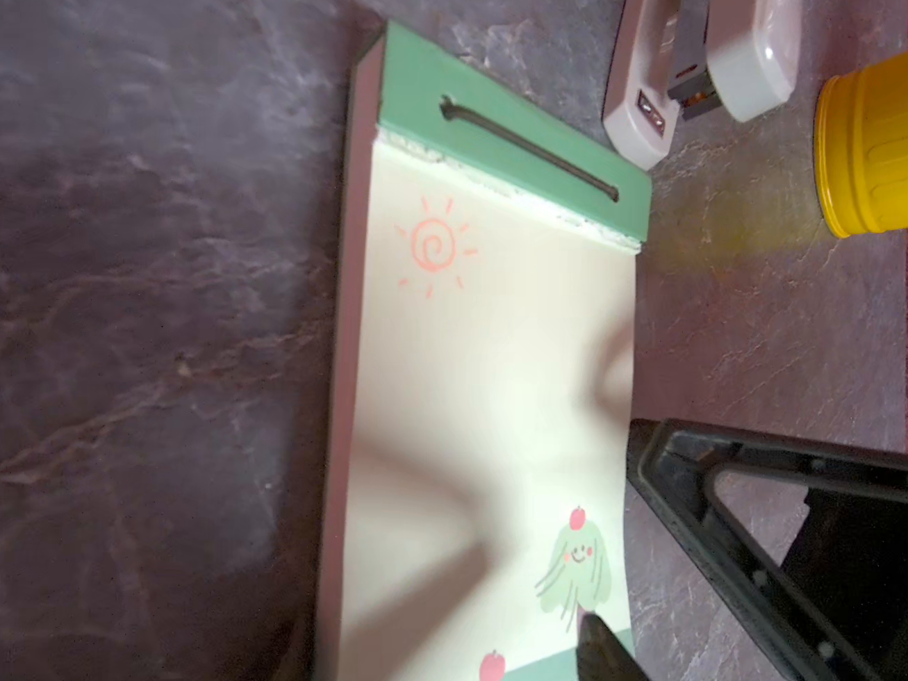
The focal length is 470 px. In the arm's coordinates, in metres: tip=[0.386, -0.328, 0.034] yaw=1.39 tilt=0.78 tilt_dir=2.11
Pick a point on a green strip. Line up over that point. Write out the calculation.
Green strip: pixel (422, 73)
Where the gripper would land: (437, 635)
Offset right in the picture ≈ -0.006 m
Offset up in the picture ≈ 0.107 m
Picture right, in the arm's axes = (cos(yaw), sin(yaw)) = (cos(1.39), sin(1.39)) = (0.180, 0.984)
Picture up, in the arm's axes = (-sin(yaw), cos(yaw)) = (-0.984, 0.180)
Move = offset right · picture right + offset up · picture up = -0.006 · (0.180, 0.984) + 0.107 · (-0.984, 0.180) = (-0.106, 0.013) m
Goal = tip + move = (0.386, -0.328) + (-0.106, 0.013) = (0.280, -0.315) m
Length of the move = √((-0.106)² + 0.013²) = 0.107 m
Lined up already (within 0.02 m)? 0.107 ≥ 0.02, so no
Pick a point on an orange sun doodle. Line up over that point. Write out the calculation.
Orange sun doodle: pixel (436, 238)
Where the gripper would land: (437, 635)
Offset right in the picture ≈ 0.000 m
Offset up in the picture ≈ 0.077 m
Picture right, in the arm's axes = (cos(yaw), sin(yaw)) = (cos(1.39), sin(1.39)) = (0.180, 0.984)
Picture up, in the arm's axes = (-sin(yaw), cos(yaw)) = (-0.984, 0.180)
Move = offset right · picture right + offset up · picture up = 0.000 · (0.180, 0.984) + 0.077 · (-0.984, 0.180) = (-0.076, 0.014) m
Goal = tip + move = (0.386, -0.328) + (-0.076, 0.014) = (0.310, -0.314) m
Length of the move = √((-0.076)² + 0.014²) = 0.077 m
Lined up already (within 0.02 m)? 0.077 ≥ 0.02, so no
